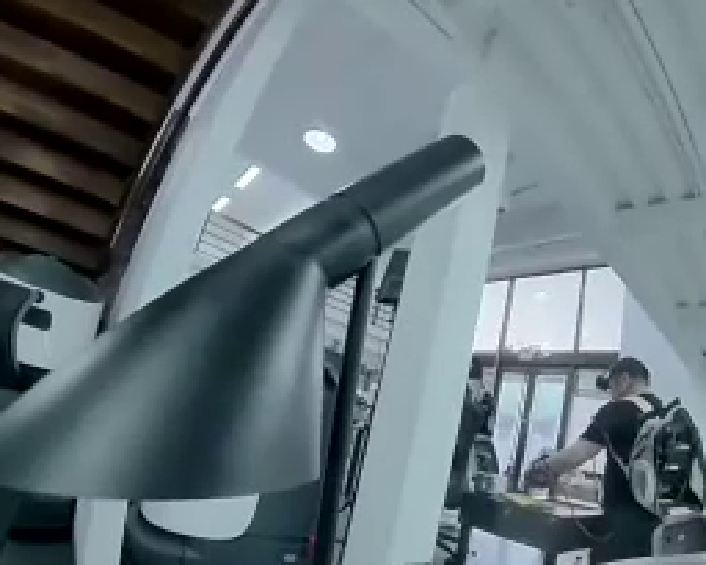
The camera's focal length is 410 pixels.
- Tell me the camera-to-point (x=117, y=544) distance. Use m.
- 0.92 meters
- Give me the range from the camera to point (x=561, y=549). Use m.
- 1.23 meters
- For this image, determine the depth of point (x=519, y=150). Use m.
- 2.20 meters
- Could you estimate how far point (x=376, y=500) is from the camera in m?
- 1.28 meters
